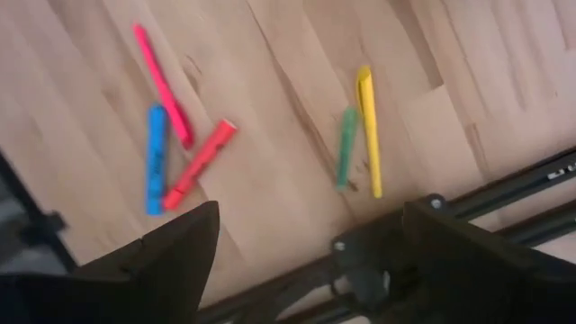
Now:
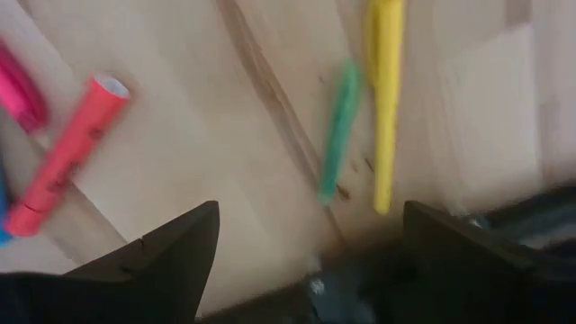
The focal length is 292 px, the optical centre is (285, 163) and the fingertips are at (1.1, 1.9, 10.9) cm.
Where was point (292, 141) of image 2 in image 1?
[319, 153]
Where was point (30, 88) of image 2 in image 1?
[189, 127]
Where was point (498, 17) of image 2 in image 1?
[424, 82]
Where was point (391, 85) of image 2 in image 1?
[372, 117]
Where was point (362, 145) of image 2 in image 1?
[361, 156]
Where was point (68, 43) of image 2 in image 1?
[210, 104]
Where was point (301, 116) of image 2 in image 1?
[324, 138]
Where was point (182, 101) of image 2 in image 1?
[262, 131]
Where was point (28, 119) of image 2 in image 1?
[187, 141]
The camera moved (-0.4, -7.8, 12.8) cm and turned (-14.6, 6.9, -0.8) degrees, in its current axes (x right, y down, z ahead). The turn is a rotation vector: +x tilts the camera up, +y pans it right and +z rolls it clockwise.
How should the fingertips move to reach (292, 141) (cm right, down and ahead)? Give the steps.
Match in image 1: (319, 153)
Lens distortion: small
With the camera's turn undone = (319, 153) rotated by (14.6, -6.9, 0.8) degrees = (285, 77)
Disparity in y = 77 - 141 = -64 px
Pixels from centre = 77 - 163 = -86 px
Depth = (focal length * move down - pixels from centre * move ahead) / disparity = (292 * (-7.8) - (-86) * 12.8) / (-64) = (-2277.6 - (-1100.8)) / (-64) = -1176.8 / (-64) = 18.4 cm
Right of the camera = (x - centre x) * depth / focal length = (292 - 285) * 18.4 / 292 = 0.4 cm
Down from the camera = (y - centre y) * depth / focal length = (141 - 163) * 18.4 / 292 = -1.4 cm
From the fingertips = (right, down, depth) - fingertips = (0.4, -1.4, 18.4) - (1.1, 1.9, 10.9) = (-0.7, -3.3, 7.5) cm
Between the fingers? no
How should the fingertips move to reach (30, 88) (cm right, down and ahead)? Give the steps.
Match in image 1: (189, 127)
Lens distortion: small
With the camera's turn undone = (189, 127) rotated by (14.6, -6.9, 0.8) degrees = (141, 41)
Disparity in x = 141 - 30 = 111 px
Pixels from centre = 141 - 285 = -144 px
Depth = (focal length * move right - pixels from centre * move ahead) / disparity = (292 * (-0.4) - (-144) * 12.8) / 111 = (-116.8 - (-1843.2)) / 111 = 1726.4 / 111 = 15.6 cm
Right of the camera ~ -13.8 cm
Down from the camera ~ -4.0 cm
From the fingertips = (right, down, depth) - fingertips = (-13.8, -4.0, 15.6) - (1.1, 1.9, 10.9) = (-14.9, -5.9, 4.7) cm
Between the fingers? no
